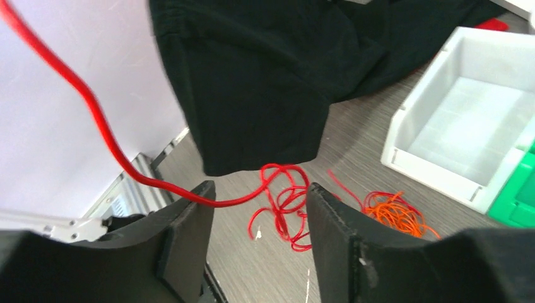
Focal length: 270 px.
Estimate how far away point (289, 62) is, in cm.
28.2
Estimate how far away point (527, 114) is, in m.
0.318
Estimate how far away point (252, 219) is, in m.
0.449
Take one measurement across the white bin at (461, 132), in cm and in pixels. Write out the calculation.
True size ≈ 12.7 cm
Edges: (422, 76), (529, 146)
Apparent size = √((529 - 422)² + (146 - 76)²) = 128 px
